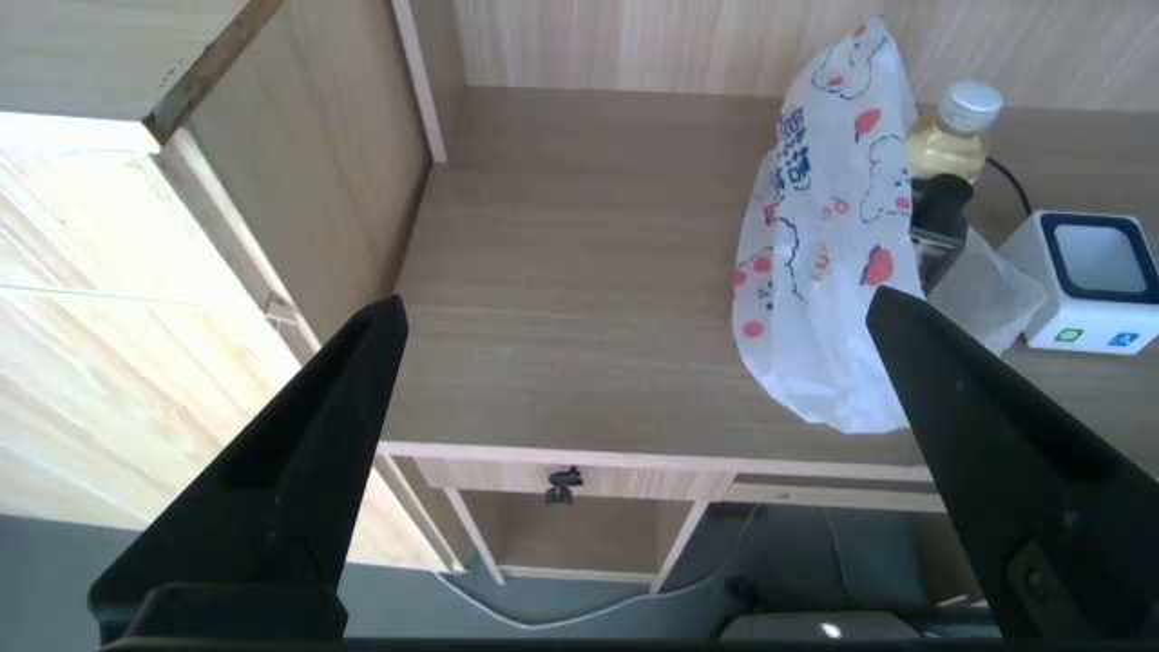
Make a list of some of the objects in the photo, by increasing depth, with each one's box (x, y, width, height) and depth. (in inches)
- wooden cabinet: [0, 0, 469, 570]; 13.0 in
- clear plastic bottle: [907, 82, 96, 101]; 18.0 in
- white plastic bag: [733, 16, 189, 417]; 18.1 in
- black bottle: [911, 174, 63, 119]; 18.2 in
- wooden cabinet: [380, 0, 779, 590]; 19.6 in
- white plastic bag: [929, 228, 118, 127]; 20.1 in

